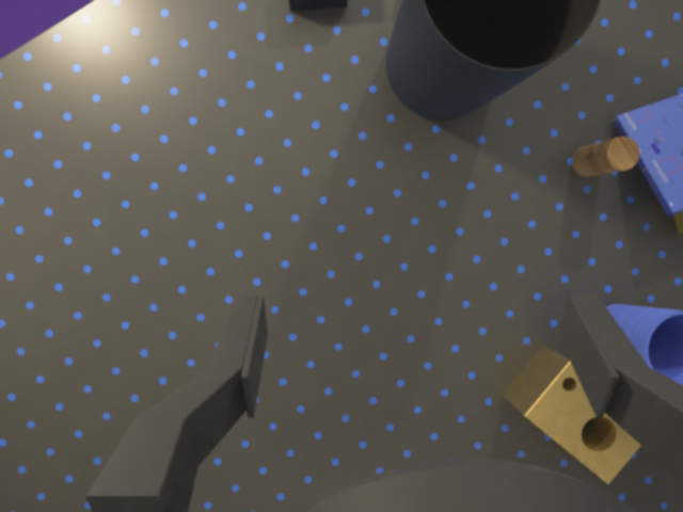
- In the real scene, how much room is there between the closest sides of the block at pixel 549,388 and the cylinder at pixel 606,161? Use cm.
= 18.8
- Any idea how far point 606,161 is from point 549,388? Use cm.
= 22.5
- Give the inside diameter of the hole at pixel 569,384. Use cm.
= 1.4
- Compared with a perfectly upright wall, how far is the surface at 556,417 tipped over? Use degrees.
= 90
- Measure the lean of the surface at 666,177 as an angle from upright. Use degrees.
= 67
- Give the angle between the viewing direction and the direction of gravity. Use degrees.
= 4
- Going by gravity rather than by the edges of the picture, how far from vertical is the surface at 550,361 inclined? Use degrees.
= 0
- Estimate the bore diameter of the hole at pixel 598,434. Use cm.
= 3.5
